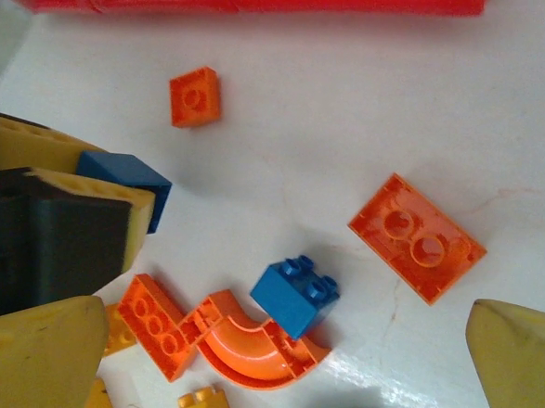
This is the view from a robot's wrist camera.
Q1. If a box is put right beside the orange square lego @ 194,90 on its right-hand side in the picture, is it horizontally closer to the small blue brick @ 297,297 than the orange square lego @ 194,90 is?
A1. Yes

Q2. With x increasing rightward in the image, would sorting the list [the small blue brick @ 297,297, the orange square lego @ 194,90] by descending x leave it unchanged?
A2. Yes

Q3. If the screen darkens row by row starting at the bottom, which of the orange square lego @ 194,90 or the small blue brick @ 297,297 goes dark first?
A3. The small blue brick

